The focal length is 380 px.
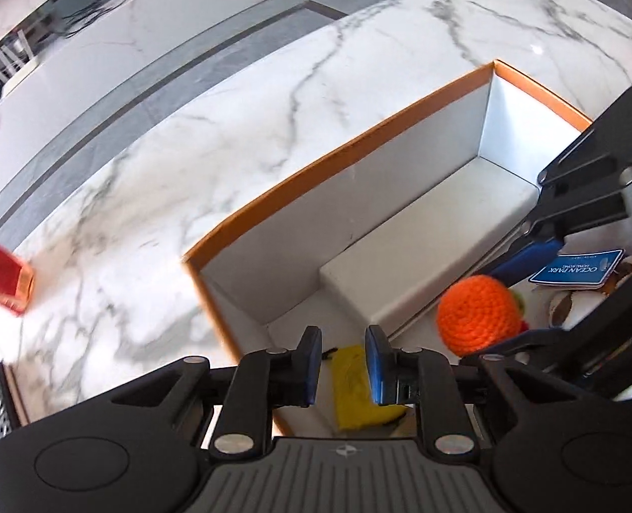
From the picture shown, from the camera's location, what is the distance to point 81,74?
3.796 ft

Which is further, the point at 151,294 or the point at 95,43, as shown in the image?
the point at 95,43

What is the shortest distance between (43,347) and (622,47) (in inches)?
33.23

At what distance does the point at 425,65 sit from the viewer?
1.237 ft

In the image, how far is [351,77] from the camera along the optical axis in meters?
0.387

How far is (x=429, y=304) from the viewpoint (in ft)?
0.804

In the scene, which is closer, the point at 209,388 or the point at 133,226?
the point at 209,388

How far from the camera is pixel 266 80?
1.364ft

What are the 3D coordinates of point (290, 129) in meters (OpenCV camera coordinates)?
(-0.027, -0.129, 0.365)

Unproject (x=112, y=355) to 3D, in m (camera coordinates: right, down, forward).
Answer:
(-0.182, 0.088, 0.290)

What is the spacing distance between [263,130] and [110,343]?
258mm

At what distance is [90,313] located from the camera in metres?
0.315

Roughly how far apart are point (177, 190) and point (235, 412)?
0.328m

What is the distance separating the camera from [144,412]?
0.067 metres

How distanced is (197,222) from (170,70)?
4.037 ft

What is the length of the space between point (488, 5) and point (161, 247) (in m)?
0.557

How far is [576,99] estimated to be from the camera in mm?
315

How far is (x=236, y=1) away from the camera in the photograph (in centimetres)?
131.7

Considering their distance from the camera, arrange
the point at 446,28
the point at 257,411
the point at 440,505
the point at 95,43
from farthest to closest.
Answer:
the point at 95,43, the point at 446,28, the point at 257,411, the point at 440,505

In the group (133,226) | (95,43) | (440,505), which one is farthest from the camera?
(95,43)

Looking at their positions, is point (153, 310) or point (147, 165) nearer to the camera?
point (153, 310)

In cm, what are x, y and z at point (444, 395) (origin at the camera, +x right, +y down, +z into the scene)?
(2.8, 3.1, 7.5)

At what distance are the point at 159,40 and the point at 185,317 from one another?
4.796 feet
